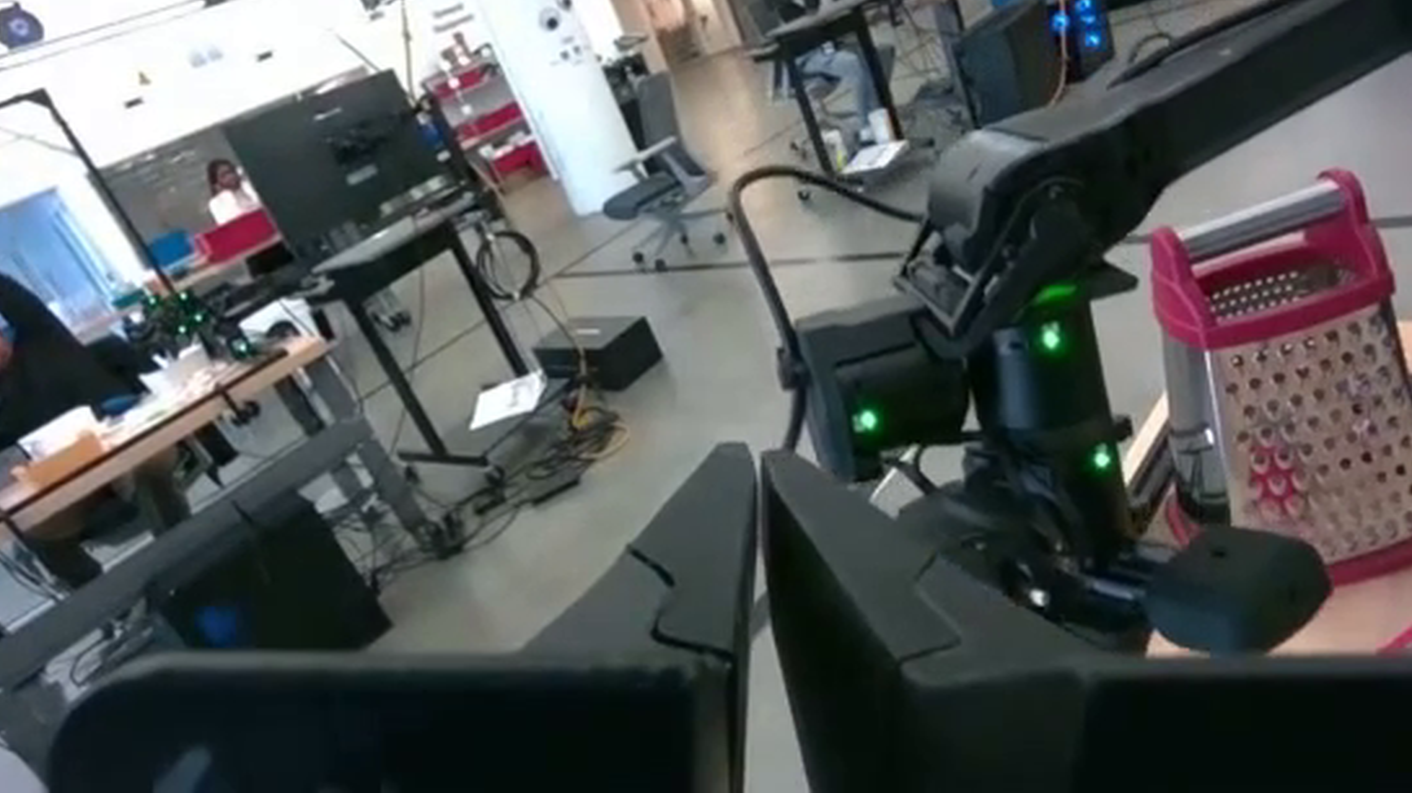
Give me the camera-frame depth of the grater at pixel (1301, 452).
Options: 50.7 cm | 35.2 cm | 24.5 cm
50.7 cm
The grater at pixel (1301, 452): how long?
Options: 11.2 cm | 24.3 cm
24.3 cm
